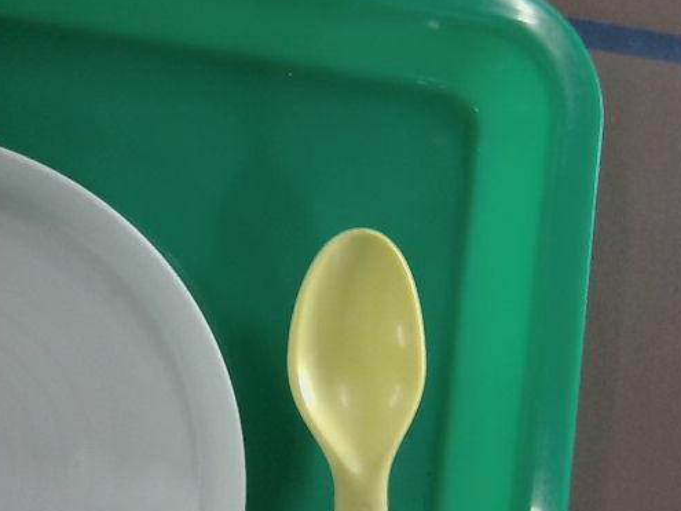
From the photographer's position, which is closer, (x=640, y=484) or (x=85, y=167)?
(x=85, y=167)

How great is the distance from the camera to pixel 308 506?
194 mm

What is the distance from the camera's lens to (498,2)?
0.17 metres

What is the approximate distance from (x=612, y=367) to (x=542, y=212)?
0.07 meters

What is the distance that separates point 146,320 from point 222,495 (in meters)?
0.05

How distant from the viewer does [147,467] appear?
0.593ft

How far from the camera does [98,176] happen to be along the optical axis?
0.19 metres

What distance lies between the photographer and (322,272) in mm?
169

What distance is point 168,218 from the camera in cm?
18.9

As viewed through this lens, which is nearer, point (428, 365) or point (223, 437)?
point (223, 437)

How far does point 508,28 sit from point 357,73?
0.05 metres

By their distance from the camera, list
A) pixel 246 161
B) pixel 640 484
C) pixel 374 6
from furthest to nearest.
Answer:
pixel 640 484
pixel 246 161
pixel 374 6

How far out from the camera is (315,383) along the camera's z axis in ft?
0.53

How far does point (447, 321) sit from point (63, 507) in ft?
0.41

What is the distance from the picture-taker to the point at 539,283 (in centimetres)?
18.2

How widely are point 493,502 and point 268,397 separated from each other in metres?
0.07

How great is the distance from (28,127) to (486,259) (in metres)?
0.14

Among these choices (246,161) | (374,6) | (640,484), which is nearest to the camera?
(374,6)

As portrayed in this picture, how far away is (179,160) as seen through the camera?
0.19m

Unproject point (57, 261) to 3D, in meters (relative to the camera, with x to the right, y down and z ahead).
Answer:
(-0.080, 0.002, 0.177)

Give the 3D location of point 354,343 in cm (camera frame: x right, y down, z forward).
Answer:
(0.3, 2.3, 16.6)

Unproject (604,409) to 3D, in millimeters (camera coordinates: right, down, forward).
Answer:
(86, 50, 213)
